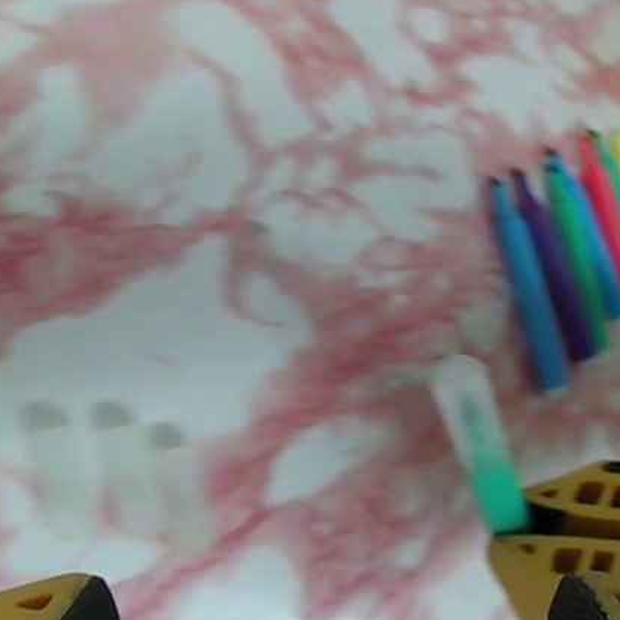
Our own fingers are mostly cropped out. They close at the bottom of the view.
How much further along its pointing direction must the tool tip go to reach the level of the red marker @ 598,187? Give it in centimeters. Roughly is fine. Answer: 33 cm
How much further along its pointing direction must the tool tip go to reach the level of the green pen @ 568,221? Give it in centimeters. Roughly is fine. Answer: 29 cm
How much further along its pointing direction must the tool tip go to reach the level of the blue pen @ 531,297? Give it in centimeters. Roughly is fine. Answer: 23 cm
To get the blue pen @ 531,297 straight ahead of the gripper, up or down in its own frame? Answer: down
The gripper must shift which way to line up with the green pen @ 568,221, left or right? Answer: right
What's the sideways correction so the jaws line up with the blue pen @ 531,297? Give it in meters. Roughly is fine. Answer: right by 0.10 m
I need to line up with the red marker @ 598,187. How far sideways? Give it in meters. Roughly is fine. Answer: right by 0.18 m
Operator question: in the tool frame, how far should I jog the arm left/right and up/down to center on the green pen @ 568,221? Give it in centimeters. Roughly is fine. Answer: right by 14 cm; down by 4 cm
